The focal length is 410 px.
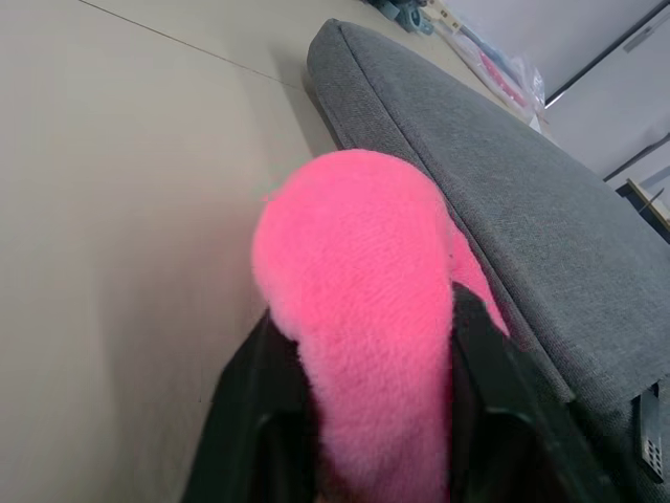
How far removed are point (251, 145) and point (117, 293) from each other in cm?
9.5

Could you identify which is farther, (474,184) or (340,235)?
(474,184)

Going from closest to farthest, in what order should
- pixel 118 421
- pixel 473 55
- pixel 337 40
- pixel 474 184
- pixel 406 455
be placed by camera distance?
pixel 406 455 < pixel 118 421 < pixel 474 184 < pixel 337 40 < pixel 473 55

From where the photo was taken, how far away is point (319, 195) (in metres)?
0.077

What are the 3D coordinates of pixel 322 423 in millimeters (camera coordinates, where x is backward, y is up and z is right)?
(-61, -26, -2)

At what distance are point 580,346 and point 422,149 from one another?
0.090 metres

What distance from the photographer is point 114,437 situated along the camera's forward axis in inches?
3.21

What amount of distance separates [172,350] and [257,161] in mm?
93

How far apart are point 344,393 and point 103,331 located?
0.063 metres

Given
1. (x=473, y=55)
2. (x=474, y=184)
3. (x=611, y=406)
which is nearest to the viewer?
(x=611, y=406)

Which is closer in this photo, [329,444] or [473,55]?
[329,444]

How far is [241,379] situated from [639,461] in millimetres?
145

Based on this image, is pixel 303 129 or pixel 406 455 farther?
pixel 303 129

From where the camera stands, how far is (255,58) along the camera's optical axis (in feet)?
0.741

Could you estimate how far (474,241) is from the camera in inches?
5.66

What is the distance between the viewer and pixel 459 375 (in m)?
0.062

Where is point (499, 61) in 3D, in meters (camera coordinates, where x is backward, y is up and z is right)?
(-0.727, 0.335, 0.291)

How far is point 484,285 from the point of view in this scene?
11.1 centimetres

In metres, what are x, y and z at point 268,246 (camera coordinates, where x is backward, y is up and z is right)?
(-0.076, 0.001, -0.012)

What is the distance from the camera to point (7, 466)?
0.071m

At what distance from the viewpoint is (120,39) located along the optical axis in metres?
0.168

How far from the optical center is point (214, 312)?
11.0cm

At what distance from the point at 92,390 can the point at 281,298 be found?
4.9 centimetres
